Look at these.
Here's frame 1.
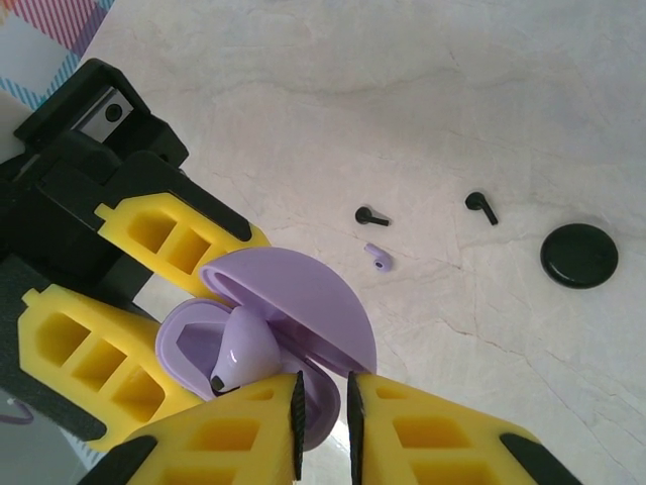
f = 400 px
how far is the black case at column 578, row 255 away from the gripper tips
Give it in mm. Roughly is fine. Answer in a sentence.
The black case at column 578, row 255 is 274 millimeters away.
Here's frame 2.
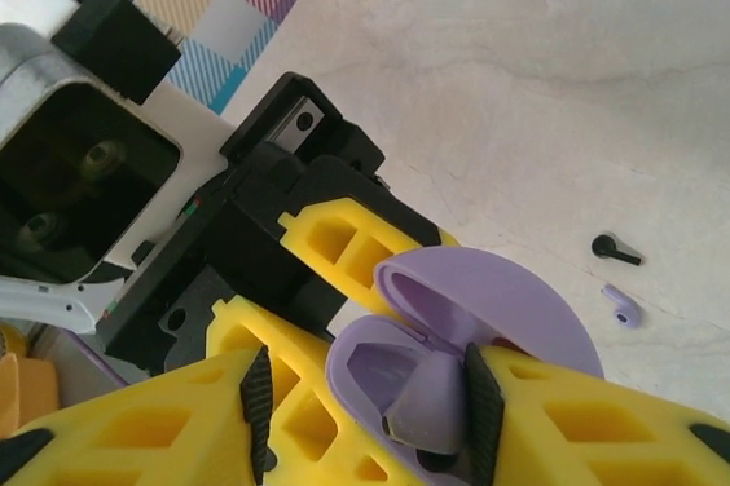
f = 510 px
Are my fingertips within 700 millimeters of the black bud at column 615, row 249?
Yes.
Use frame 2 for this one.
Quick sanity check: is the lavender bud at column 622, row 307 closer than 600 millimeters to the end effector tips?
Yes.
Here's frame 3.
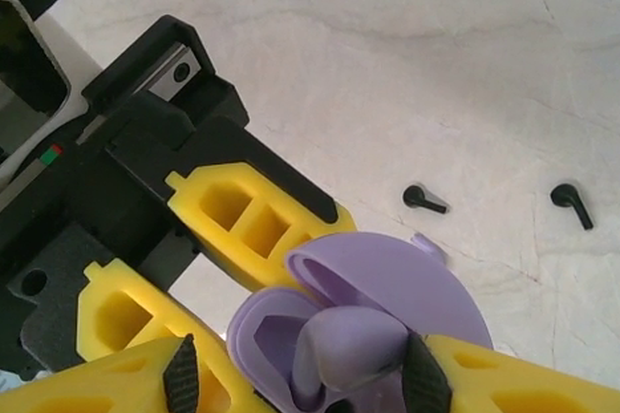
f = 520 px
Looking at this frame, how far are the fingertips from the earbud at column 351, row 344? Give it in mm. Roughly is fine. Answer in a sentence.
Distance is 10 millimeters.
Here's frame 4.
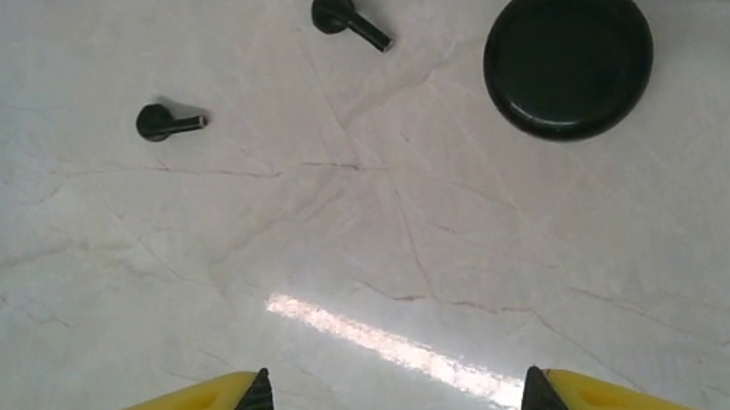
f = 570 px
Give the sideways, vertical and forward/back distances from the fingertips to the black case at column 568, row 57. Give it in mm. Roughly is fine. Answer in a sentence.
Head 51 millimeters right, 33 millimeters up and 98 millimeters forward.
